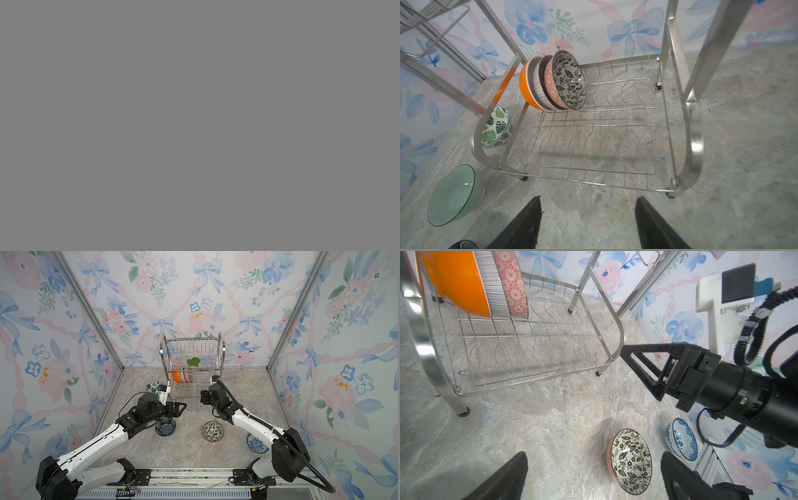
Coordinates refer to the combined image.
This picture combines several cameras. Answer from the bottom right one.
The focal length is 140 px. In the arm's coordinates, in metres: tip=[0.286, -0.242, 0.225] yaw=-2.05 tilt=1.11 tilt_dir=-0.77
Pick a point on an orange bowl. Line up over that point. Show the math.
Orange bowl: at (457, 283)
Going straight down, the gripper lands at: (534, 468)
Offset right in the image ≈ -0.169 m
Offset up in the image ≈ 0.204 m
Image right, in the arm's axes = (cos(yaw), sin(yaw)) = (cos(-2.05), sin(-2.05)) = (-0.461, -0.887)
Image up, in the arm's axes = (-sin(yaw), cos(yaw)) = (0.887, -0.461)
Move = offset right × image right + offset up × image up = -0.169 × (-0.461, -0.887) + 0.204 × (0.887, -0.461) = (0.259, 0.056) m
Goal = tip + move = (0.286, -0.242) + (0.259, 0.056) = (0.545, -0.186) m
Length of the move = √(0.259² + 0.056²) = 0.265 m
Lined up to begin with (within 0.02 m)? 0.265 ≥ 0.02, so no
